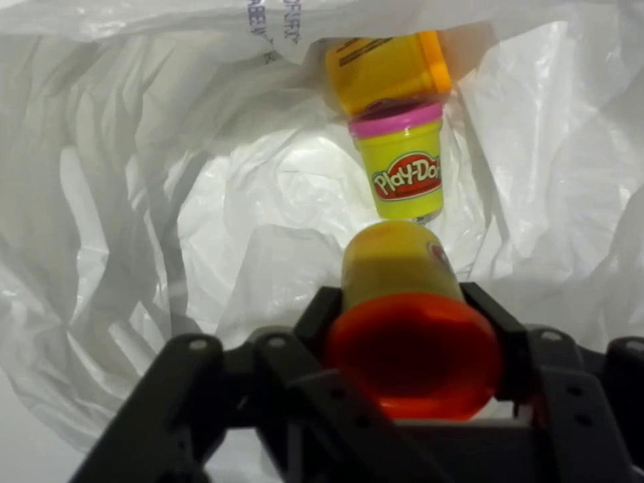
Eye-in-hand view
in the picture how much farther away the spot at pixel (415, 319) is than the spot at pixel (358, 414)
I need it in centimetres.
Approx. 4.3 cm.
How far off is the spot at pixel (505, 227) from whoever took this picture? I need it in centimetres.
Approx. 28.6 cm.
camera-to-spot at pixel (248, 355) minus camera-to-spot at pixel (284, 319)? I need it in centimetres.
Approx. -19.7 cm.
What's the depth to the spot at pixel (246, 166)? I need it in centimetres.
Approx. 31.0 cm.
